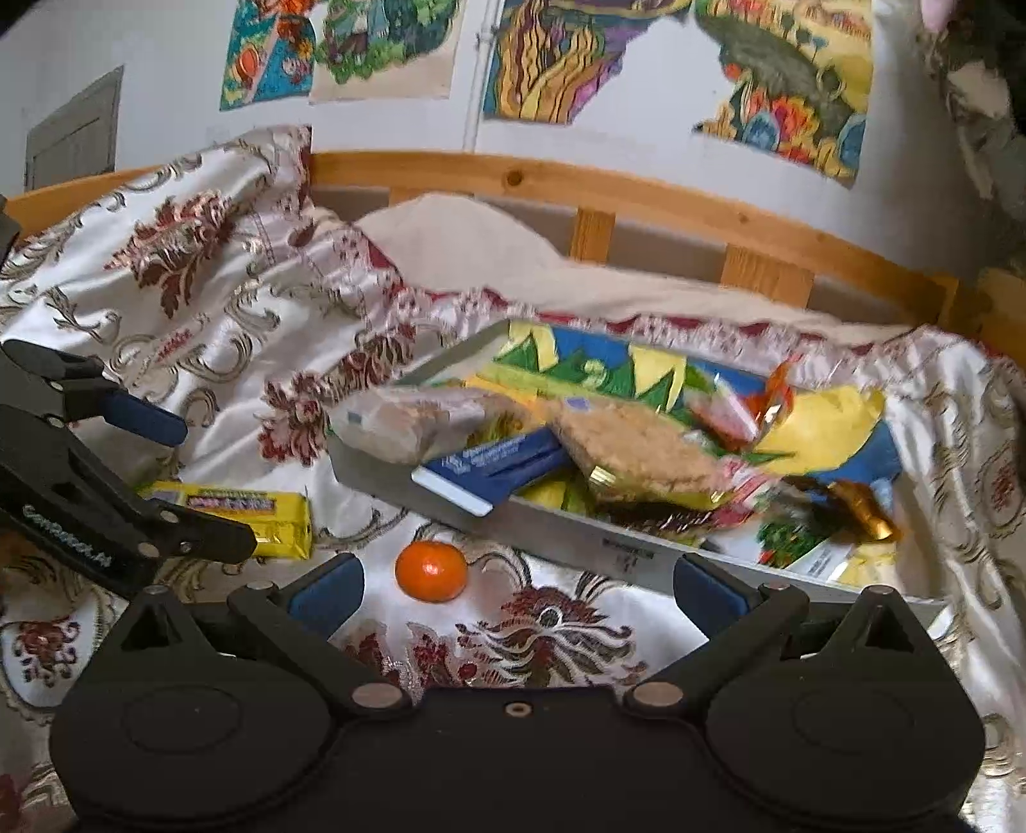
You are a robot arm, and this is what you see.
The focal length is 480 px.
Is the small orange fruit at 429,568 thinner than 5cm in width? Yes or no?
yes

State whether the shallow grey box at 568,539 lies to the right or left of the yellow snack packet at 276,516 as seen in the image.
right

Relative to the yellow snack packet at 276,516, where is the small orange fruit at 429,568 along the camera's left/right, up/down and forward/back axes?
8.7cm to the right, 1.8cm down, 1.9cm back

